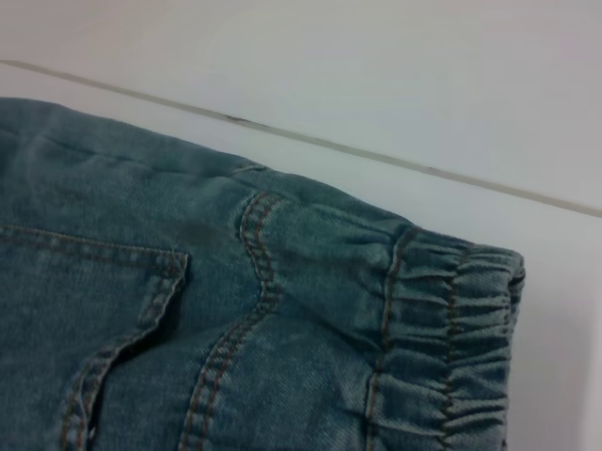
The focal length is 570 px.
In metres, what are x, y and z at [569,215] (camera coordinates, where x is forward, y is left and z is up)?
(0.289, -0.132, 0.006)

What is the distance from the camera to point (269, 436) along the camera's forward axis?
0.624 ft

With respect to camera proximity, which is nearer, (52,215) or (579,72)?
(52,215)

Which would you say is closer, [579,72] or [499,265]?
[499,265]

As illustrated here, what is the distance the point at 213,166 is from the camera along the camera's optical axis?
25.7 cm

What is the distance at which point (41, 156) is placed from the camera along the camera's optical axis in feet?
0.932

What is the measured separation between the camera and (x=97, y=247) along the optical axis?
10.26 inches

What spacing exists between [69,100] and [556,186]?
0.918 ft

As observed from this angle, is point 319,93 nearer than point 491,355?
No

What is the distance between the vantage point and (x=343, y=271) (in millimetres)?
215

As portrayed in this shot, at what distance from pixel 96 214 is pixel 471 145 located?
199mm

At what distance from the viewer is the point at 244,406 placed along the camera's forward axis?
197 mm

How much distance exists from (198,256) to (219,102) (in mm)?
124

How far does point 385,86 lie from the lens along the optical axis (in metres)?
0.343

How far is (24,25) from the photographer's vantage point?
15.12 inches

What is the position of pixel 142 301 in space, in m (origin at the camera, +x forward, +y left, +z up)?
(0.246, 0.071, -0.032)

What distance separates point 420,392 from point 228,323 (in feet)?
0.281
